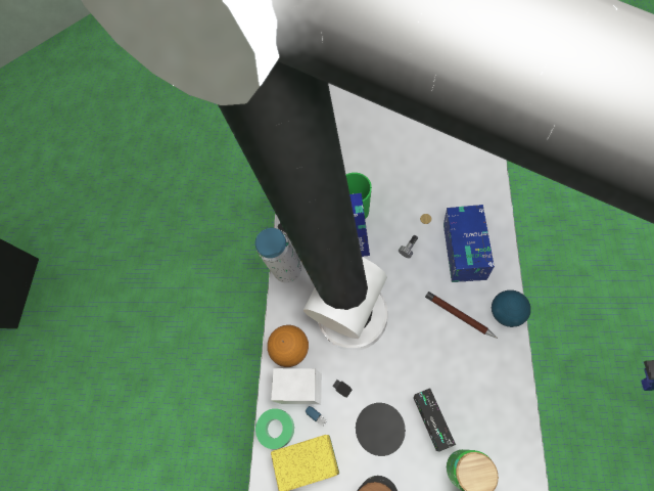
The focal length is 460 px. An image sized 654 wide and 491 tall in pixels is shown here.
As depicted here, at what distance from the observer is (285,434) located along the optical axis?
815mm

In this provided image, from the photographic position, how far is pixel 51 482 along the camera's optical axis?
1.466 meters

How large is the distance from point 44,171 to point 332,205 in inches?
78.78

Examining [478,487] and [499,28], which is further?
[478,487]

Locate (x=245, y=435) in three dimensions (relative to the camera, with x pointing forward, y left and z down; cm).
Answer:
(143.9, 25.4, 59.3)

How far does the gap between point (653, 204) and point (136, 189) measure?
1.919 meters

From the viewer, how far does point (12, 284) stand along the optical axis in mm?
1676

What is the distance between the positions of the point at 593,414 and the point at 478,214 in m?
0.863

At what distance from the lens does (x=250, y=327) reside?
1574 mm

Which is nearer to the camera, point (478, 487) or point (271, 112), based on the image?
point (271, 112)

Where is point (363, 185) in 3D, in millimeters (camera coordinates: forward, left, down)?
(933, -74, -121)

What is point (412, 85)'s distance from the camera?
202 millimetres

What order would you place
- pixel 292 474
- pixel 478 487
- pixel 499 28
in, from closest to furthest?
pixel 499 28
pixel 478 487
pixel 292 474

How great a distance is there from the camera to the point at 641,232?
1.514 metres

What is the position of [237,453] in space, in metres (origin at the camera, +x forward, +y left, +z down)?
(1.421, 0.276, 0.643)

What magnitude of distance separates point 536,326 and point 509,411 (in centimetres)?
73.4

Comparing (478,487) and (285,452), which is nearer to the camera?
(478,487)

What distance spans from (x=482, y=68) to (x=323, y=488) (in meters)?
0.779

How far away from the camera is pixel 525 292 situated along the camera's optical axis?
58.71 inches

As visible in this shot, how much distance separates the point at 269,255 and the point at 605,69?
2.209ft

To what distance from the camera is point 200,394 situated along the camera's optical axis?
1509 mm

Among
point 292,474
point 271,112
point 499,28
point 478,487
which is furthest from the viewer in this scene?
point 292,474

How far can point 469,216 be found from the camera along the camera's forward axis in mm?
866
